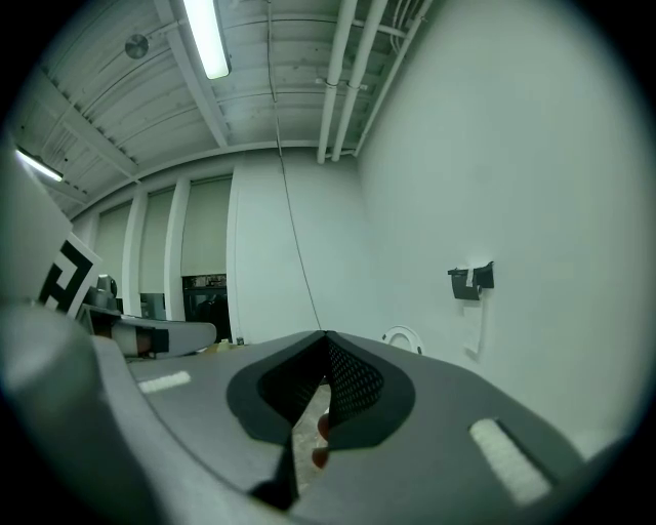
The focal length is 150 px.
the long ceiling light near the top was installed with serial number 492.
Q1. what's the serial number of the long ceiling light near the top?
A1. its serial number is 492.

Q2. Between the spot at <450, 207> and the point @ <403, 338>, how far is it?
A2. Roughly 75.2 centimeters.

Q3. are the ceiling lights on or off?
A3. the ceiling lights are on.

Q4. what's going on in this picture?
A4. it's a wide fisheye view from a grey gripper looking across a white room with pipes and lights overhead and black tape stuck to the wall on the right.

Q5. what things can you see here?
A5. there's a grey gripper, a plain pale wall with black tape on it, white pipes, ceiling lights, a hanging cable and some tall window-like panels.

